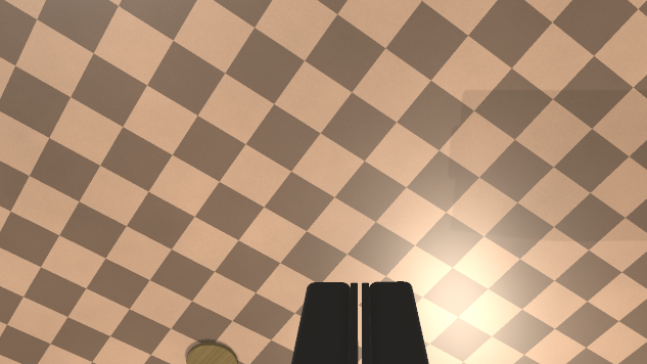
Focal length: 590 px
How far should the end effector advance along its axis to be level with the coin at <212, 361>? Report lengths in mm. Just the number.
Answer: 83
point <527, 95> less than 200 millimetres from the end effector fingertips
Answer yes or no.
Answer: Yes.
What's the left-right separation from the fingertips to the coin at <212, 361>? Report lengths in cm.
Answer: left: 6.6
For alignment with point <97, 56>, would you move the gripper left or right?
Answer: left
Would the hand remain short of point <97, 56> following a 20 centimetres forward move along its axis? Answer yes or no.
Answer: No.
